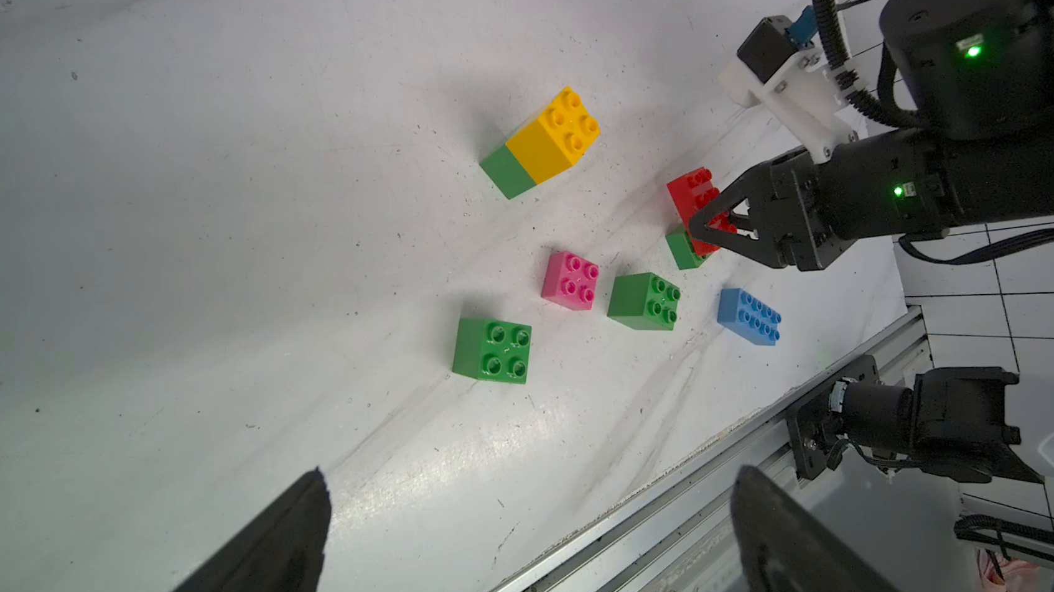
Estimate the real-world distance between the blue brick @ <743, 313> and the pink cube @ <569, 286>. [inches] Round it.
Looks like 8 inches.

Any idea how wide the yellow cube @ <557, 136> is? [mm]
Around 32 millimetres, I'd say.

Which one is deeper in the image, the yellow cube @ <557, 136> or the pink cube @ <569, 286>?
Probably the pink cube.

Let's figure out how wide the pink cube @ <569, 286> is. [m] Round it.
roughly 0.04 metres

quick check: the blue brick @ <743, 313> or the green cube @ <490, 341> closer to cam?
The nearer one is the green cube.

